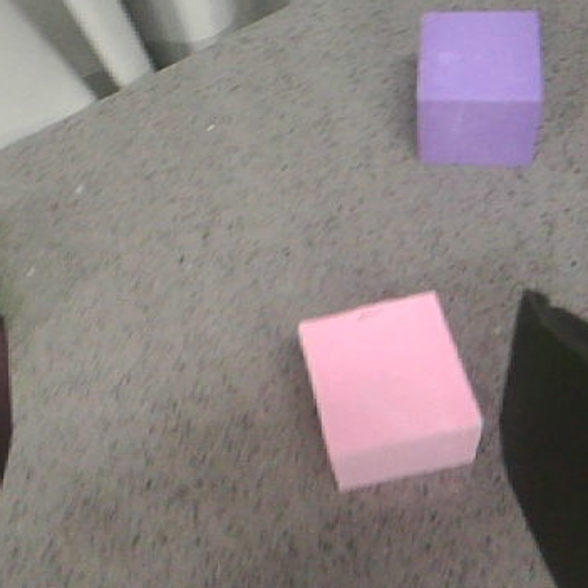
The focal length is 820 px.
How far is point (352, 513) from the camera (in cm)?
36.7
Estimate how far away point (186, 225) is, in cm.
46.4
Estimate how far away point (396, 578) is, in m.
0.351
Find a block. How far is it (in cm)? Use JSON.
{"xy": [396, 404], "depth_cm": 33.0}
